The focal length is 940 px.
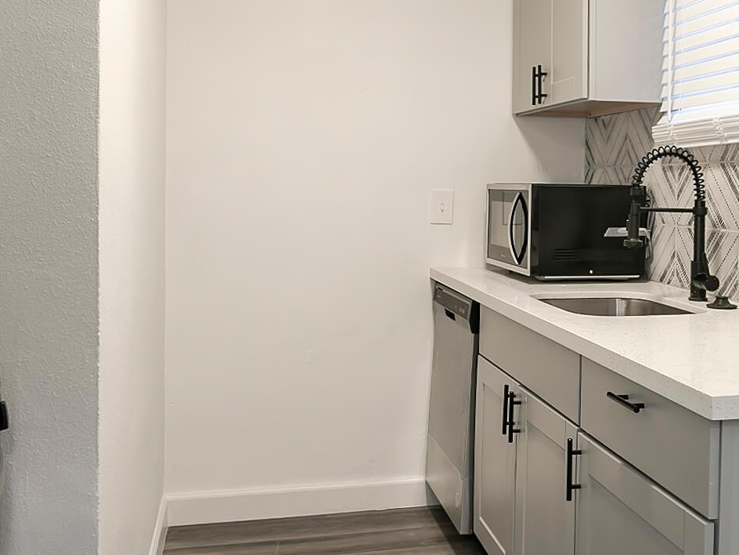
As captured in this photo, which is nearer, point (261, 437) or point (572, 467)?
point (572, 467)

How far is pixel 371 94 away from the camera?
354cm

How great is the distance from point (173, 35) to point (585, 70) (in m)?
1.47

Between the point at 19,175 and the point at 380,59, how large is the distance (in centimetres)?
200

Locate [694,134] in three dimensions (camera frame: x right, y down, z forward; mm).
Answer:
(1003, -440, 2765)

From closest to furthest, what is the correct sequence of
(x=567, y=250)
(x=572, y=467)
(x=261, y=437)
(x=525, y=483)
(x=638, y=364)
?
1. (x=638, y=364)
2. (x=572, y=467)
3. (x=525, y=483)
4. (x=567, y=250)
5. (x=261, y=437)

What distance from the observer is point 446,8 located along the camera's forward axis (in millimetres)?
3553

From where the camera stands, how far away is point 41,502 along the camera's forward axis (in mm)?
1825

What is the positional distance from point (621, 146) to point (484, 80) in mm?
608

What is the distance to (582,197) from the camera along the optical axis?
302cm

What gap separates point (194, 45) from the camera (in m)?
3.41

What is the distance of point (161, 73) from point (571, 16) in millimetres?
1366

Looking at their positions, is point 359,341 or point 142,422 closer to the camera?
point 142,422

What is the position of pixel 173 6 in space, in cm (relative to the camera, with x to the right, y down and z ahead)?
(-68, -97, 339)

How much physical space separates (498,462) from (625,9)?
150 cm

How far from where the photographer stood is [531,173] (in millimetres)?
3686

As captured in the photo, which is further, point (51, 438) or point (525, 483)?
point (525, 483)

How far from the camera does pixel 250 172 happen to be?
3.49 m

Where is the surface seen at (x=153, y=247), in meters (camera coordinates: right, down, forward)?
(-0.62, -0.10, 2.86)

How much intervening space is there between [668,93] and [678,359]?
1.55 metres

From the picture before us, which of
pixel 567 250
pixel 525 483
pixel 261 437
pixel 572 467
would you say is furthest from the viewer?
pixel 261 437

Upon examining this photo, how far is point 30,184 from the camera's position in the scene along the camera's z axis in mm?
1757

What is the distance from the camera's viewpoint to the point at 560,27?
10.2 ft
